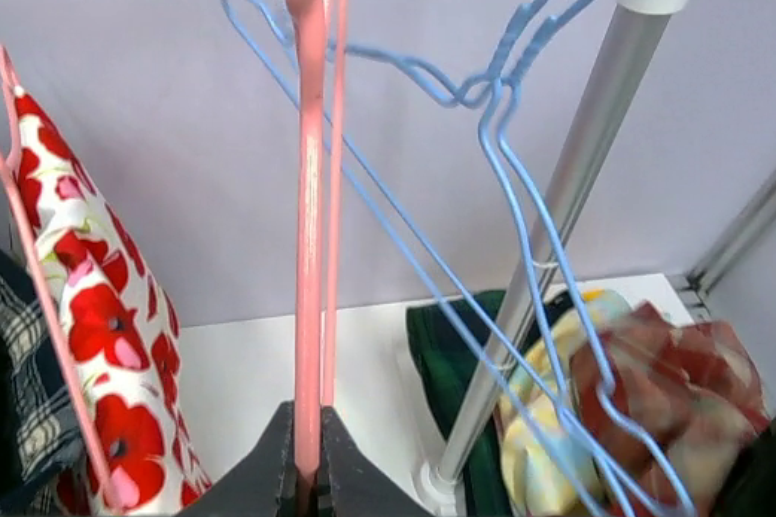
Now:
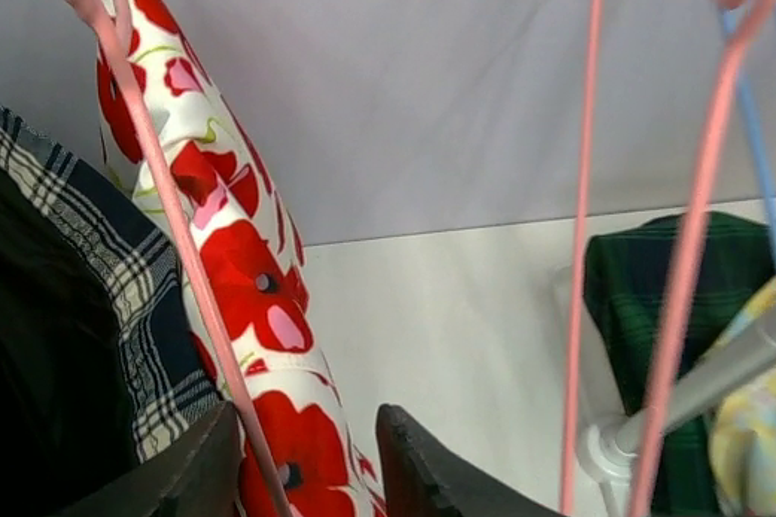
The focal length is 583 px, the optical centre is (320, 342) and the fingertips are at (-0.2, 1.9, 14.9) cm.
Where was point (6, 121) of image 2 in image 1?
out of view
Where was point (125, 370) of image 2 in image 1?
[15, 395]
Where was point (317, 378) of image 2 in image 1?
[149, 391]
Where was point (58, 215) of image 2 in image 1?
out of view
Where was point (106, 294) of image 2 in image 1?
[4, 342]
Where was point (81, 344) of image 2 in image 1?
out of view
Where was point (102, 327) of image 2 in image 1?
out of view
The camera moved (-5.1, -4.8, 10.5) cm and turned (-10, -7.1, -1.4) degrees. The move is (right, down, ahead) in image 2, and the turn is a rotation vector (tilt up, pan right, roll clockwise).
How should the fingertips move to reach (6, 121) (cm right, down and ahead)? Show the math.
In image 1: out of view, so can't triangulate
Estimated depth ~ 25.2 cm
Right of the camera ~ -13.8 cm
Down from the camera ~ -9.7 cm
Offset = (right, down, depth) - fingertips = (-13.8, -9.7, 25.2) - (-0.2, 1.9, 14.9) = (-13.6, -11.6, 10.3) cm
Between the fingers? no
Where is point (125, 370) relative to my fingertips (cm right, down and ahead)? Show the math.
In image 1: (15, 395)
Lens distortion: small
With the camera's turn undone = (15, 395) rotated by (10, 7.1, 1.4) degrees = (102, 287)
Shift in y = 287 - 370 = -83 px
Pixels from centre = 287 - 342 = -55 px
Depth = (focal length * move down - pixels from centre * move ahead) / shift = (583 * (-4.8) - (-55) * 10.5) / (-83) = (-2798.4 - (-577.5)) / (-83) = -2220.9 / (-83) = 26.8 cm
Right of the camera = (x - centre x) * depth / focal length = (125 - 320) * 26.8 / 583 = -9.0 cm
Down from the camera = (y - centre y) * depth / focal length = (370 - 342) * 26.8 / 583 = 1.3 cm
Offset = (right, down, depth) - fingertips = (-9.0, 1.3, 26.8) - (-0.2, 1.9, 14.9) = (-8.8, -0.6, 11.9) cm
Between the fingers? no
